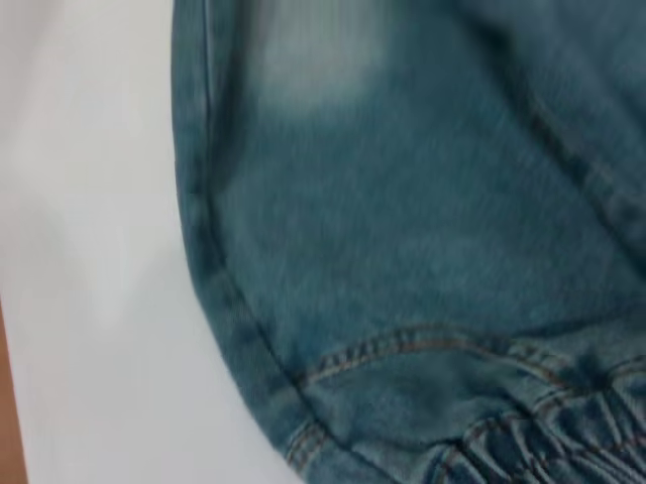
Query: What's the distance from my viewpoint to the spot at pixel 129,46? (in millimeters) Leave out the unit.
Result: 382
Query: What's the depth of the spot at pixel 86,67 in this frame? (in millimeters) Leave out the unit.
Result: 389
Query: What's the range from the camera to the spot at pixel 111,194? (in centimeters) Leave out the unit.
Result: 34.9
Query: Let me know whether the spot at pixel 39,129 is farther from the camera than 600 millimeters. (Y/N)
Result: N
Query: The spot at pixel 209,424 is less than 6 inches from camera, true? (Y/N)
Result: N
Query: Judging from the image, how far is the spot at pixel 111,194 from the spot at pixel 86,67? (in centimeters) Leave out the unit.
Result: 9.7
